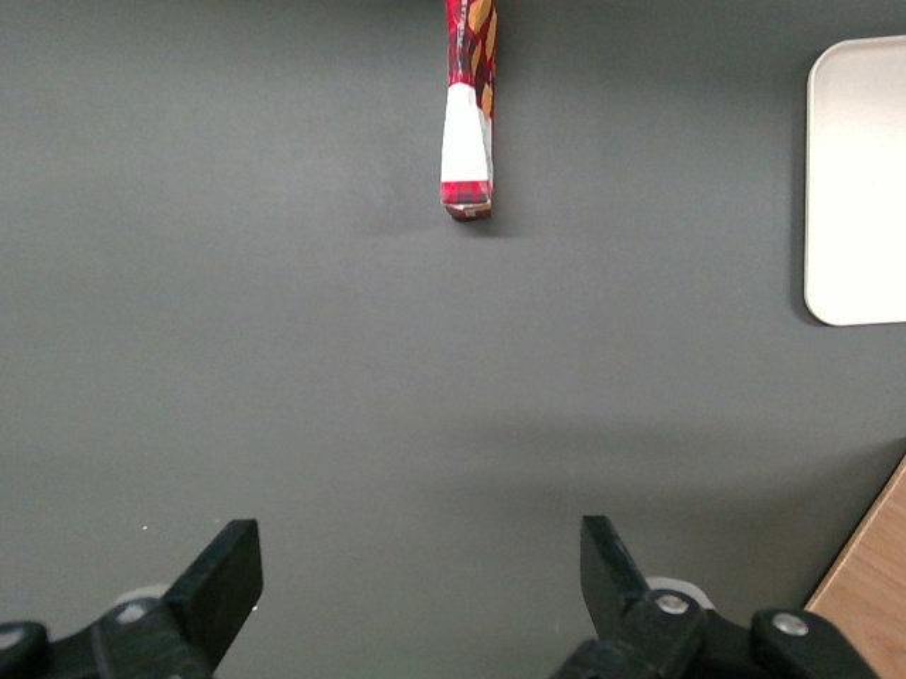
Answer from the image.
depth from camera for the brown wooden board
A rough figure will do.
0.54 m

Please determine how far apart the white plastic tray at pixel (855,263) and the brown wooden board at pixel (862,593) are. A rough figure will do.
0.32 m

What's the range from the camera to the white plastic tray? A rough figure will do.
0.54 m

